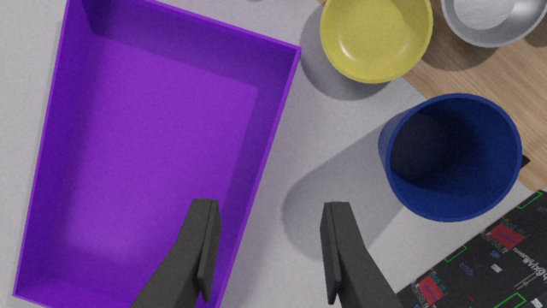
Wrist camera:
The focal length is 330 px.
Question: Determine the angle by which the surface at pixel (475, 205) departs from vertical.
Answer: Approximately 10 deg

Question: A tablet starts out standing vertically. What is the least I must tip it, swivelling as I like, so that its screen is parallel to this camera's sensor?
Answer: Approximately 80 deg

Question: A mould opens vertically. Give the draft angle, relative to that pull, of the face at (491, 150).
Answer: Approximately 10 deg

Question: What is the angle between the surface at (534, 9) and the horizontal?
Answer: Approximately 51 deg

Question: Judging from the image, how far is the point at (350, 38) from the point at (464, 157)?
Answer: Approximately 136 mm

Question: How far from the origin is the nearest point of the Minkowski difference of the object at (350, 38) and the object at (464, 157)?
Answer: Approximately 27 mm

